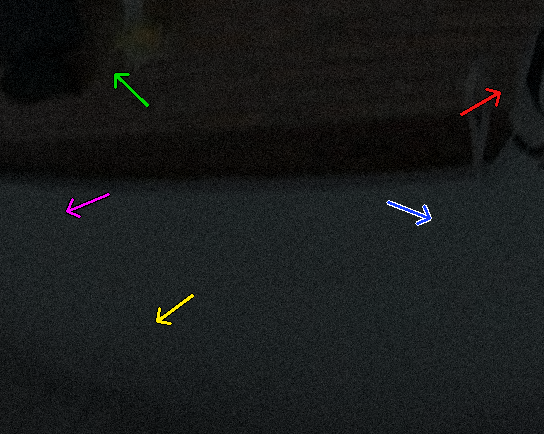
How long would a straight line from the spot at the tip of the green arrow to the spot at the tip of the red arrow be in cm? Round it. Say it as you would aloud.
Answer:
one hundred twenty-two centimetres
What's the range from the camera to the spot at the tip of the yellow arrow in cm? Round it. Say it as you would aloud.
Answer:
one hundred twenty centimetres
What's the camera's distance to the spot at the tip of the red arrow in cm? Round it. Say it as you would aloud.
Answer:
sixty-five centimetres
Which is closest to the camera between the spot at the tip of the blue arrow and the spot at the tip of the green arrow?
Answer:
the spot at the tip of the blue arrow
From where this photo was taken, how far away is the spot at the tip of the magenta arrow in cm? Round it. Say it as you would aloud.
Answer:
one hundred three centimetres
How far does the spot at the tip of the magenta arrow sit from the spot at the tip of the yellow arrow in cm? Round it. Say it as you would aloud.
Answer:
fifty-three centimetres
